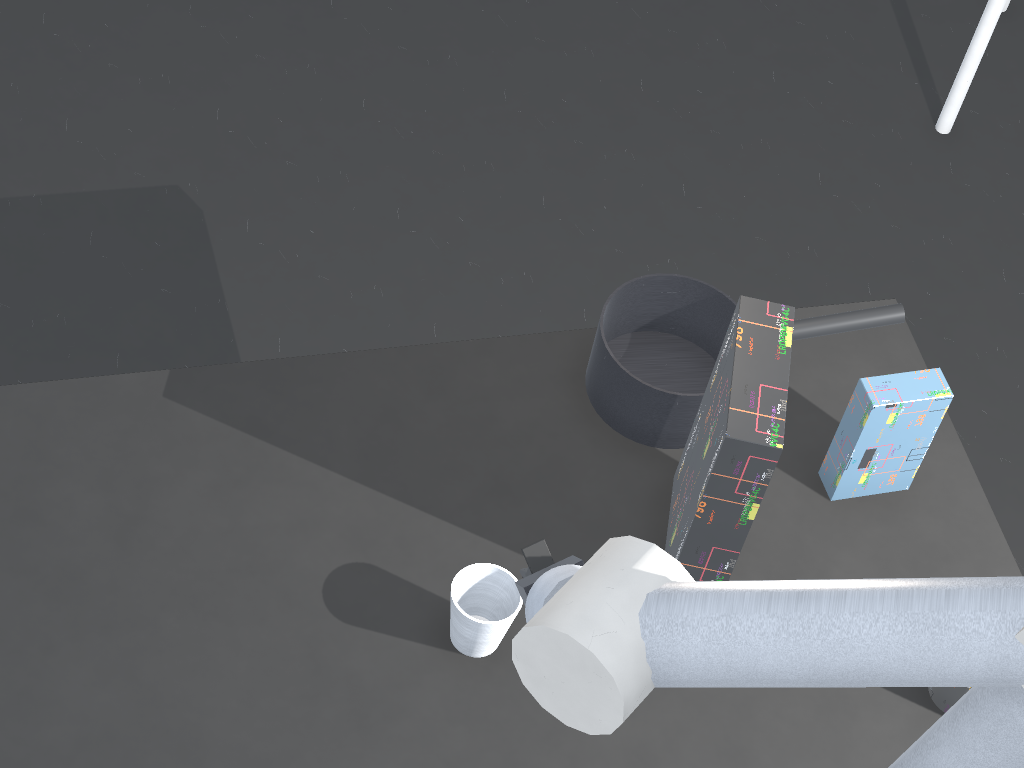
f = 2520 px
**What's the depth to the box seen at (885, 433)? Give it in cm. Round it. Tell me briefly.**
Roughly 262 cm from the viewpoint.

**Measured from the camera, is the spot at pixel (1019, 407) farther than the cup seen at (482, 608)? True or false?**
True.

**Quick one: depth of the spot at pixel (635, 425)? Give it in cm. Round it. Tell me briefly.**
That's 268 cm.

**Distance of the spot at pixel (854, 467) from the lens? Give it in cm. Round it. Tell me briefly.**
266 cm, roughly.

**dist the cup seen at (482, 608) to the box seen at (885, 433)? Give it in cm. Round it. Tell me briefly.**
About 46 cm.

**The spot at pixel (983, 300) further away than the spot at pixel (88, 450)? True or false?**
True.

